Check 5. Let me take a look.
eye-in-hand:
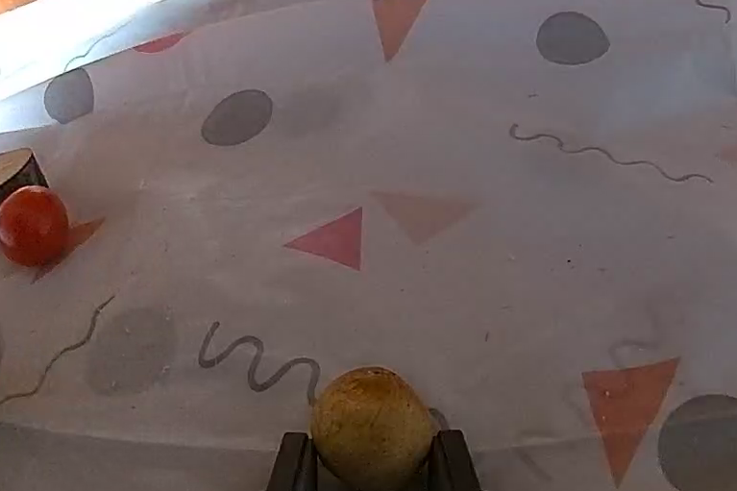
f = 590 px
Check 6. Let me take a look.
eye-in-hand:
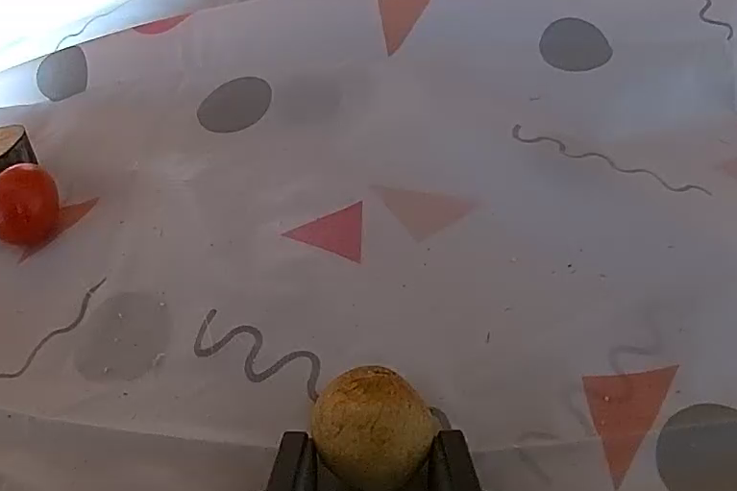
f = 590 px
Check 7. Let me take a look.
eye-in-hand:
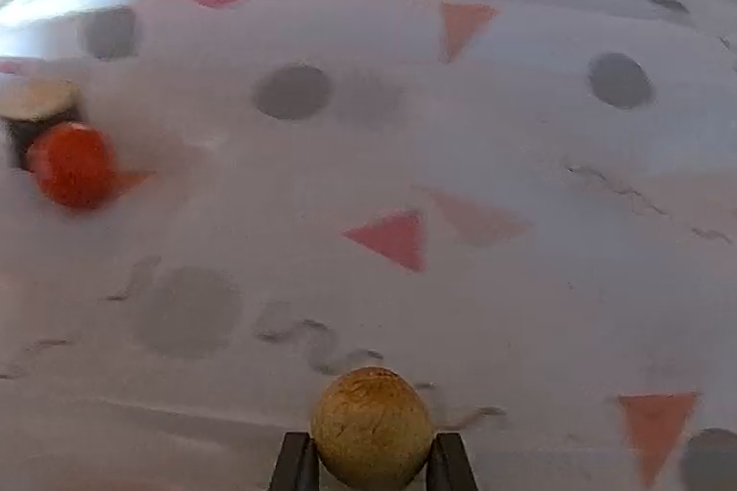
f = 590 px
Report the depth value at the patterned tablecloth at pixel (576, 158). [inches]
About 8.2 in
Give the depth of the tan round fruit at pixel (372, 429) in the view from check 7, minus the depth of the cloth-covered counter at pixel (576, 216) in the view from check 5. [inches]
-2.1 in
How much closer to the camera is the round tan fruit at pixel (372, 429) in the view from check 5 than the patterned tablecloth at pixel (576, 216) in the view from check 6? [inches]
2.2 in
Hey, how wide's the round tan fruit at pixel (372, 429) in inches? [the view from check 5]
About 1.0 in
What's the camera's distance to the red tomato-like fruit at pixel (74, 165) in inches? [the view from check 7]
About 6.9 in
